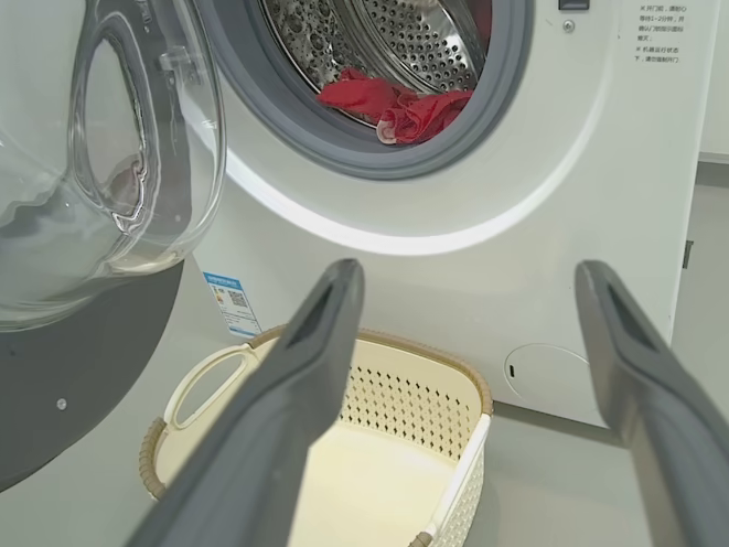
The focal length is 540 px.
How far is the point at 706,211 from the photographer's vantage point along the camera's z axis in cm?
90.8

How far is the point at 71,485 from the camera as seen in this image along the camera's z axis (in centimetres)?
68.6

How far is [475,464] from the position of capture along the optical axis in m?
0.455

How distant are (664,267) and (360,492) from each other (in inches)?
15.44

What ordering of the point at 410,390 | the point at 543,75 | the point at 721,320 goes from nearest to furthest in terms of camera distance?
the point at 543,75
the point at 410,390
the point at 721,320

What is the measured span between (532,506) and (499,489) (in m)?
0.040

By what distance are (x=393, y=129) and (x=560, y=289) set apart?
23.7cm

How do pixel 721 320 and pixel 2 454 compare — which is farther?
pixel 721 320

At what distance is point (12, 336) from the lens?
34.0 cm

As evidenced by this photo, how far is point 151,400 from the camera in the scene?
783mm

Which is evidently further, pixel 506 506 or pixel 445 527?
pixel 506 506

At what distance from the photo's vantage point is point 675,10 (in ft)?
1.040

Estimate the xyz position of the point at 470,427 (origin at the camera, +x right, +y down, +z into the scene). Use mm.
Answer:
(109, 158, 552)

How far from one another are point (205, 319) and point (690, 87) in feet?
2.544

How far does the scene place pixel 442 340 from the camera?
0.602 m

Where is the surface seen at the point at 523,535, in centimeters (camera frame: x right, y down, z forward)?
(15.7, 26.1, 52.3)

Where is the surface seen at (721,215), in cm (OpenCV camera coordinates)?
(64.3, -10.6, 89.6)

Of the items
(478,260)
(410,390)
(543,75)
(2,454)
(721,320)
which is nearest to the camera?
(2,454)

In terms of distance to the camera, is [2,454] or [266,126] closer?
[2,454]

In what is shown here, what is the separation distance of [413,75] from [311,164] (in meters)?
0.389

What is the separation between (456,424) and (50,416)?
0.366 meters

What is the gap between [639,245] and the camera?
16.58 inches

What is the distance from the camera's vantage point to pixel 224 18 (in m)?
0.531
